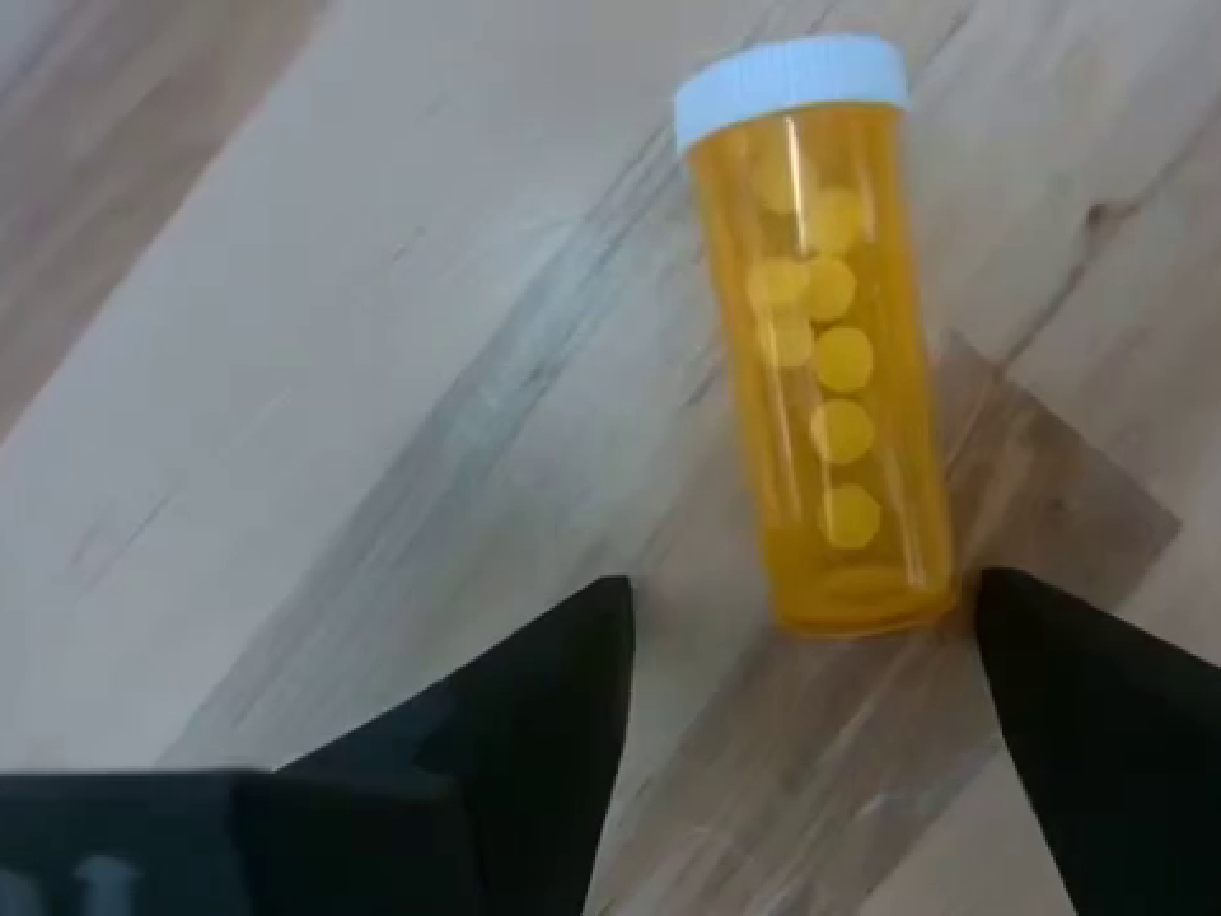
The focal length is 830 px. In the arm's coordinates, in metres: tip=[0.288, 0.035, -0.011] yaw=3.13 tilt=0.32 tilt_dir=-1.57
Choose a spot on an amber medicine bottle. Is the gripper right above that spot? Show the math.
Amber medicine bottle: pixel (825, 357)
Going straight down, the gripper lands at: (801, 610)
Gap right in the image: about 0.001 m
Gap up in the image: about 0.032 m
Image right, in the arm's axes = (cos(yaw), sin(yaw)) = (cos(3.13), sin(3.13)) = (-1.000, 0.012)
Image up, in the arm's axes = (-sin(yaw), cos(yaw)) = (-0.012, -1.000)
Move = gap right * image right + gap up * image up = 0.001 * (-1.000, 0.012) + 0.032 * (-0.012, -1.000) = (-0.001, -0.032) m
New position = tip + move = (0.288, 0.035) + (-0.001, -0.032) = (0.287, 0.003) m
Length of the move = sqrt((-0.001)^2 + (-0.032)^2) = 0.032 m
Lined up (within 0.02 m)? 0.032 >= 0.02, so no
